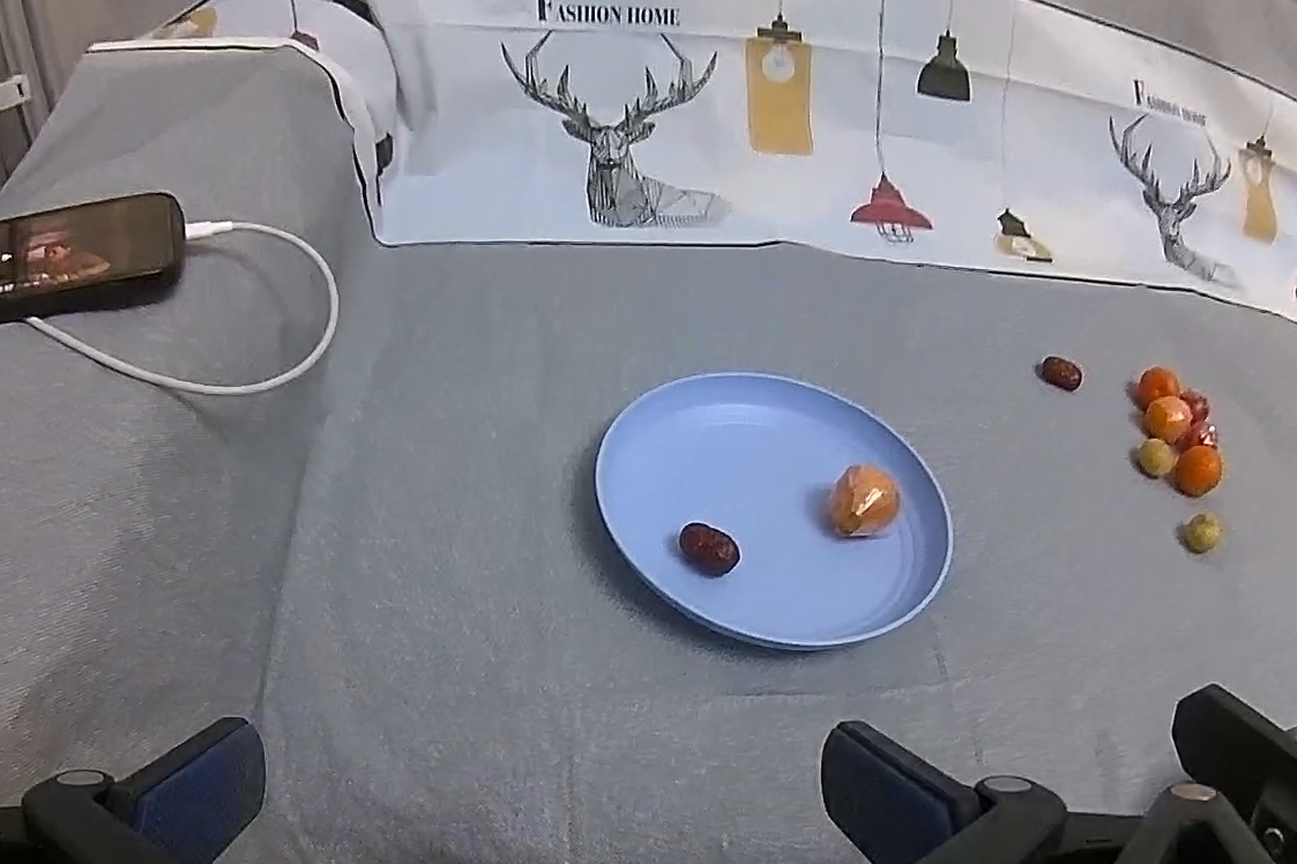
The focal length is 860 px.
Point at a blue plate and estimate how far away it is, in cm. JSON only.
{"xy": [760, 628], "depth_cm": 41.0}
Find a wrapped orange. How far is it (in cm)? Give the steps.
Position in the image: (861, 501)
Edges: (859, 465), (868, 536)
Apparent size = sqrt((868 - 859)^2 + (536 - 465)^2) = 72 px
Actual size ≈ 3.8 cm
Depth = focal length * actual size / apparent size = 860 * 3.8 / 72 = 45.4 cm
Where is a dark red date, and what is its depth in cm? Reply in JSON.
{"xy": [708, 550], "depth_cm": 42.7}
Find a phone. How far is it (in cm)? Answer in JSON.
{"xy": [15, 282], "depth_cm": 30.0}
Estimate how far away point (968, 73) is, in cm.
65.9
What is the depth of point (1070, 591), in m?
0.43
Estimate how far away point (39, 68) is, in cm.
79.8
